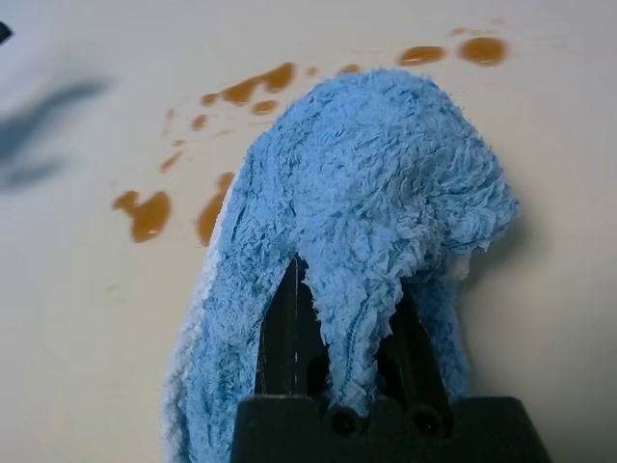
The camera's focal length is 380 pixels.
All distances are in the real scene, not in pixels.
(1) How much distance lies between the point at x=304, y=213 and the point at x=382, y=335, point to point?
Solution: 3.7 cm.
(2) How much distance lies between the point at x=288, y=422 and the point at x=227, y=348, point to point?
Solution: 5.5 cm.
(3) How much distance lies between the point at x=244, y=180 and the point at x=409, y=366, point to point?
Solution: 7.5 cm.
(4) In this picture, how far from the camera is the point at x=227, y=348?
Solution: 11.1 cm.
